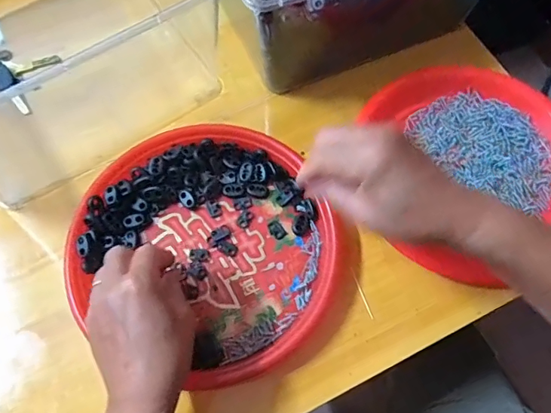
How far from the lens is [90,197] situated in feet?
1.35

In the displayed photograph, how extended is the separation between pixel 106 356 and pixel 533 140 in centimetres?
44.4

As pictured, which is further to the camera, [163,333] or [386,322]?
[386,322]

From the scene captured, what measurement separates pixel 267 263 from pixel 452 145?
0.23 m

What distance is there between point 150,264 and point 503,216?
0.25 m

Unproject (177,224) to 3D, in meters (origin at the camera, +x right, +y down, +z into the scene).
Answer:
(-0.094, 0.017, 0.427)

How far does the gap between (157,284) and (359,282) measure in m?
0.18

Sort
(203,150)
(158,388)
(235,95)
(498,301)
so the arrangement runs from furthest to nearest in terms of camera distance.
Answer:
1. (235,95)
2. (203,150)
3. (498,301)
4. (158,388)

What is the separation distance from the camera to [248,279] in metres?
0.40

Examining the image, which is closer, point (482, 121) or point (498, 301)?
point (498, 301)

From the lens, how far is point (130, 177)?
43.2 cm

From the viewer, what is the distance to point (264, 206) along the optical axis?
43.0 centimetres

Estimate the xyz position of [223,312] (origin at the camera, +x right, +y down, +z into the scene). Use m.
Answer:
(-0.046, 0.094, 0.392)

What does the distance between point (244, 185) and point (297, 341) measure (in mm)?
156

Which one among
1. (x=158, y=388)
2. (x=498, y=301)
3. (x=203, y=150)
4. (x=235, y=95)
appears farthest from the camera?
(x=235, y=95)

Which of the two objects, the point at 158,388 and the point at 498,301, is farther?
the point at 498,301

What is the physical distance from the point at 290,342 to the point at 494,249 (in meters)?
0.18

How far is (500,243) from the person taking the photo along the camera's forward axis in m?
0.29

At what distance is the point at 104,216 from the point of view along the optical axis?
0.41 metres

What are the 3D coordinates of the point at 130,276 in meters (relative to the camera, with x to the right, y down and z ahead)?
(-0.098, 0.048, 0.304)

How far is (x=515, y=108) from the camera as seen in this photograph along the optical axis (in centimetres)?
46.7

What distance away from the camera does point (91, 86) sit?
53.3 centimetres

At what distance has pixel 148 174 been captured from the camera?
430mm
